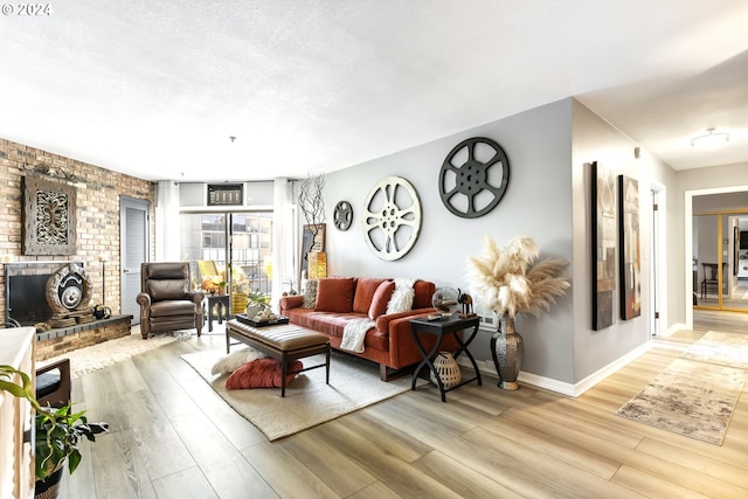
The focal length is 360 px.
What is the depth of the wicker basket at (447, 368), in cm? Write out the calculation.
Opposite edges: (445, 351), (445, 389)
True size ~ 34.6 cm
Apparent size = 389 - 351 = 38 px
Depth = focal length * true size / apparent size = 360 * 34.6 / 38 = 327.8 cm
